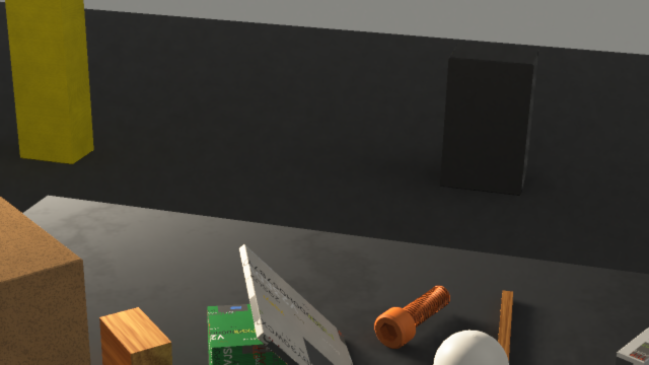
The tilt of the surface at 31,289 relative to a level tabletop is 90 degrees.
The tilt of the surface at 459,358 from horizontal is 48 degrees.
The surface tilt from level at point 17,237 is 0 degrees.
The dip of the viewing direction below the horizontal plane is 22 degrees.
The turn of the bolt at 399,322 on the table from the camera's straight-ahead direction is 37 degrees.
